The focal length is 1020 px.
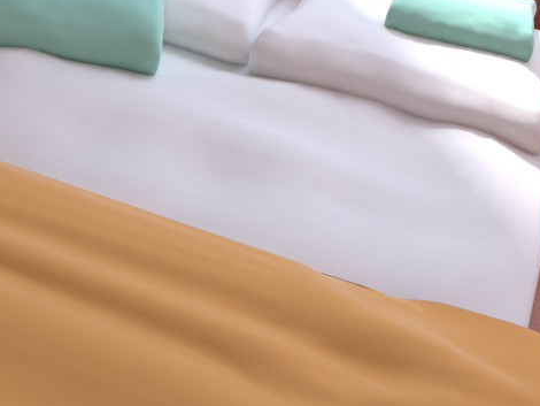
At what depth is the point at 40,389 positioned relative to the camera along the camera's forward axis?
3.86 ft

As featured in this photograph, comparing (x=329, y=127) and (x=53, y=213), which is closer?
(x=53, y=213)

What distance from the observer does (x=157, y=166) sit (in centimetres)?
168

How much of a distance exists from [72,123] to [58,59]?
232 millimetres

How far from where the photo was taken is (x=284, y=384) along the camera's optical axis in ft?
4.11

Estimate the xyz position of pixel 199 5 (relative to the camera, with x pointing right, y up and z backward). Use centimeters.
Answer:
(-15, 42, -216)

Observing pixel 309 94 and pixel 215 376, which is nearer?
pixel 215 376

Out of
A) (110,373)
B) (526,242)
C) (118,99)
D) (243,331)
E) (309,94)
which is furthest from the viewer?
(309,94)

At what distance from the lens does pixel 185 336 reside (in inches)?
51.0

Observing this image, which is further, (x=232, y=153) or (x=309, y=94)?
(x=309, y=94)

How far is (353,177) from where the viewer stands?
5.88ft

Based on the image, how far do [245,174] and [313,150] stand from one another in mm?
160

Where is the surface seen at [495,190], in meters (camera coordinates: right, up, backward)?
(0.39, 0.02, -1.81)

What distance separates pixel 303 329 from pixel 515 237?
1.70ft

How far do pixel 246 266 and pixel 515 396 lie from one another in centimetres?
39

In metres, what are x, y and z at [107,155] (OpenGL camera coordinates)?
(-0.27, 0.08, -1.68)

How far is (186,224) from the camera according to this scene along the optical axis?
1.51 metres

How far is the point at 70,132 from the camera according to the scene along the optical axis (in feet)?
5.69

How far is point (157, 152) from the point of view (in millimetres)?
1719

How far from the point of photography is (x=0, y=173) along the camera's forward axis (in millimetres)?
1516

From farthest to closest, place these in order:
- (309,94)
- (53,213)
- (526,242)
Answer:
1. (309,94)
2. (526,242)
3. (53,213)

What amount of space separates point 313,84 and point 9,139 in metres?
0.67

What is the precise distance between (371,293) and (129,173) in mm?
442
